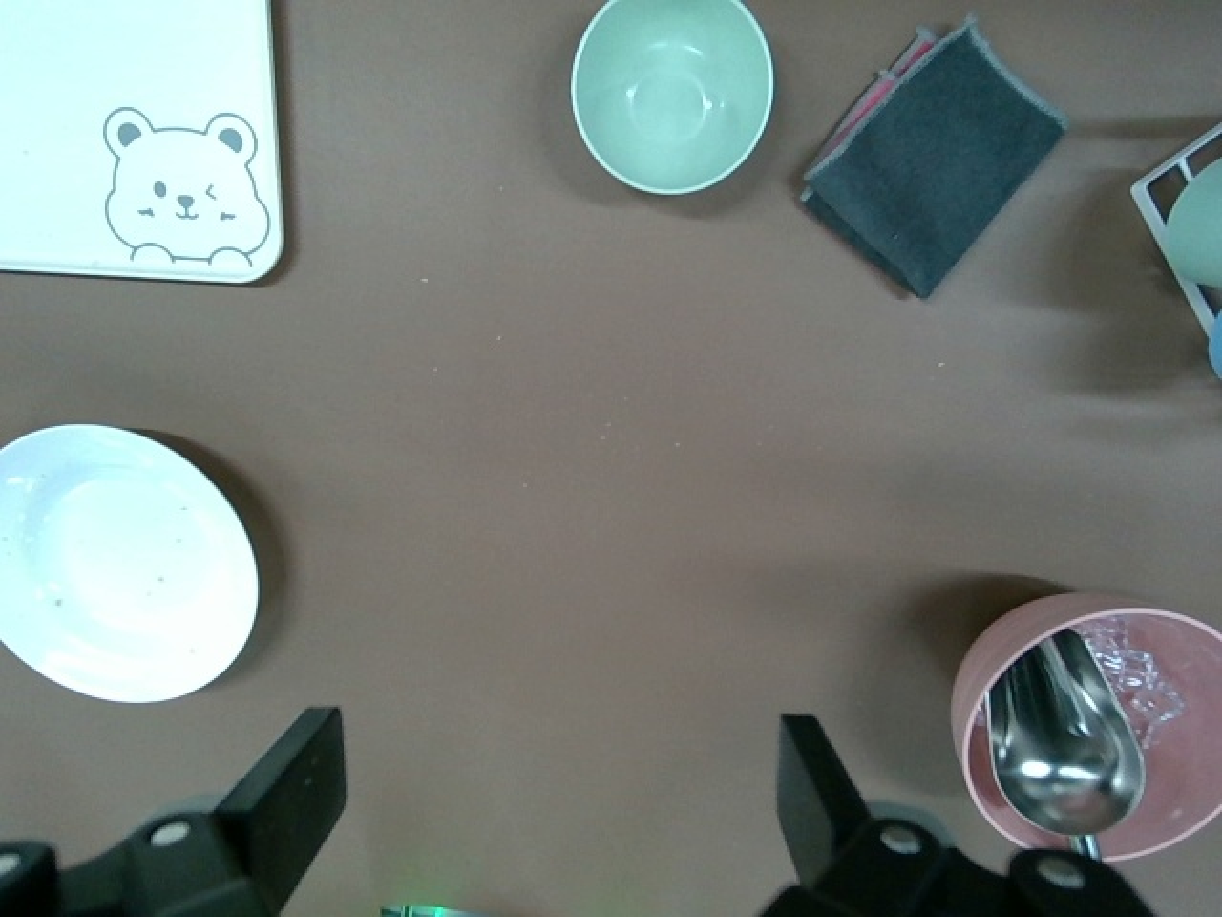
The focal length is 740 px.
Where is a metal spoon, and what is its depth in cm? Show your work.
Pixel: (1066, 753)
Endpoints: (1001, 784), (1128, 721)
Size in the image = √((1128 − 1001)² + (784 − 721)²) = 142 px
True size ≈ 9.7 cm
Distance = focal length × true size / size in the image = 740 × 9.7 / 142 = 50.5 cm
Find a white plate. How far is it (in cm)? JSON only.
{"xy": [128, 577], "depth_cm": 58.4}
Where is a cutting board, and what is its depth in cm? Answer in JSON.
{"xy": [138, 104], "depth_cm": 49.6}
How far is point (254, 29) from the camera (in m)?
0.482
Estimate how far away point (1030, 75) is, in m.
0.479
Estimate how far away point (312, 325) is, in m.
0.535
